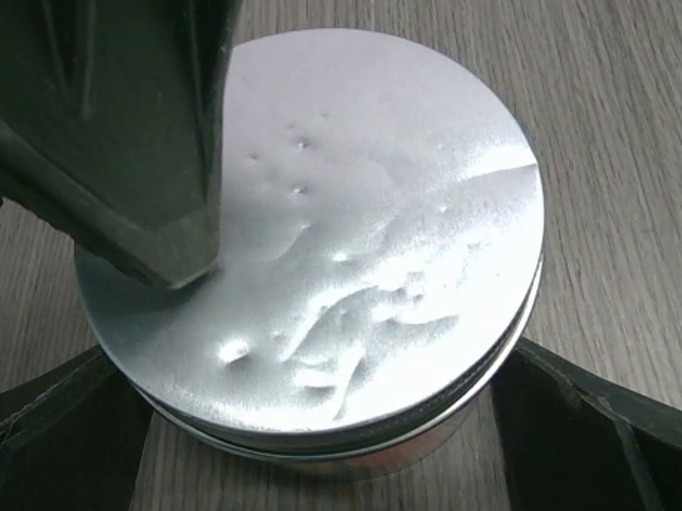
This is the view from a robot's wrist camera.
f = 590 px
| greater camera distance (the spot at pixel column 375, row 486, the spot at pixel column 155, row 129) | the spot at pixel column 375, row 486 |
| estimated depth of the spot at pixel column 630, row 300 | 0.157 m |
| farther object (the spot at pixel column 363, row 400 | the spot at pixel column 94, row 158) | the spot at pixel column 363, row 400 |
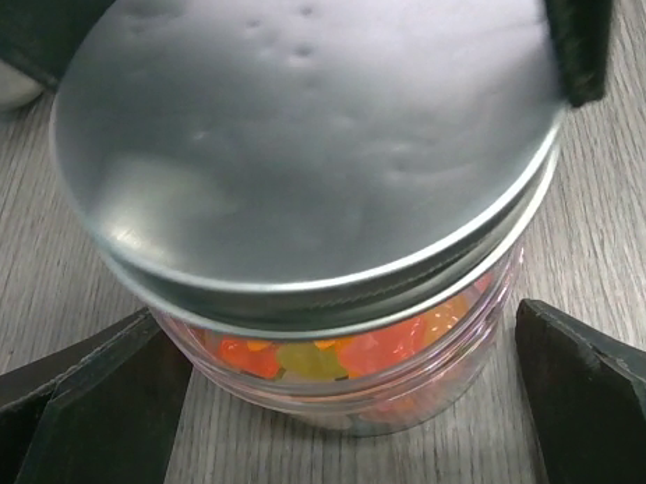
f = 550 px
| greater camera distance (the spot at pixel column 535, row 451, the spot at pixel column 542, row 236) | the spot at pixel column 542, row 236 |
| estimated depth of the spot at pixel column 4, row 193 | 0.220 m |
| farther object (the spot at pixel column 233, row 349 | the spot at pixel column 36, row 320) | the spot at pixel column 36, row 320 |
